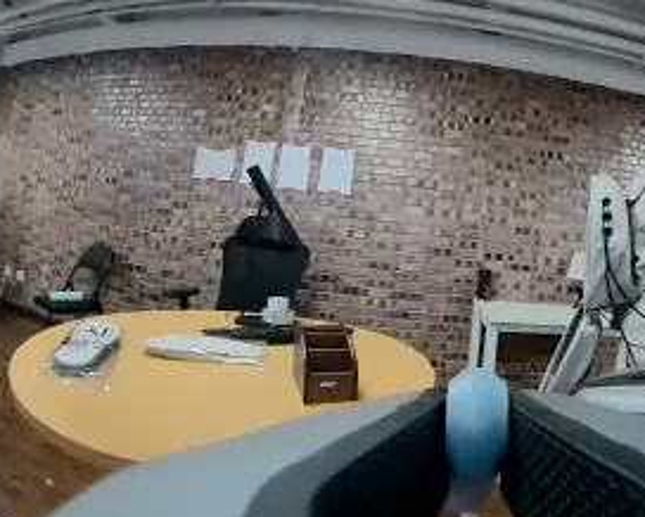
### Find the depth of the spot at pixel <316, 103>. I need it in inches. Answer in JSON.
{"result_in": 96.2}

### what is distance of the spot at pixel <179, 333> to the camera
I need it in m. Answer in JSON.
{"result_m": 1.087}

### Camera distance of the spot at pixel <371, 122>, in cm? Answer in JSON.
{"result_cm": 233.9}

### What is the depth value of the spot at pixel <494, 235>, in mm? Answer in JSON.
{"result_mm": 2118}

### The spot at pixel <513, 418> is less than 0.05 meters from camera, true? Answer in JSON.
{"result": false}

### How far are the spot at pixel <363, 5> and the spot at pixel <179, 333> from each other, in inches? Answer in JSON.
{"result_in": 85.8}

